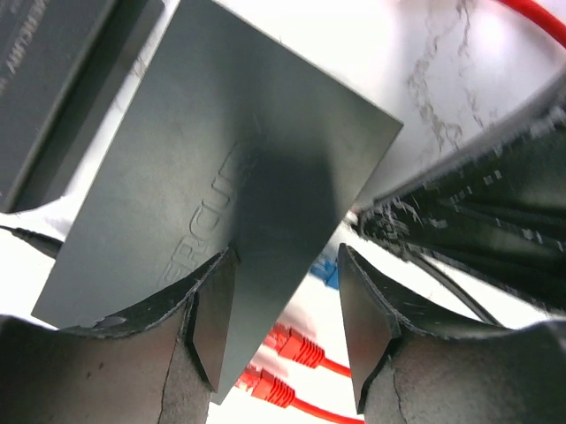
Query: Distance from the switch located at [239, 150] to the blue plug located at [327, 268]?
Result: 6.8cm
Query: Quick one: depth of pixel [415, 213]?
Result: 13.8cm
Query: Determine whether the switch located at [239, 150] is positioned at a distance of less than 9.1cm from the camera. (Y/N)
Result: N
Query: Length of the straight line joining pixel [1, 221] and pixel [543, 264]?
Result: 23.9cm
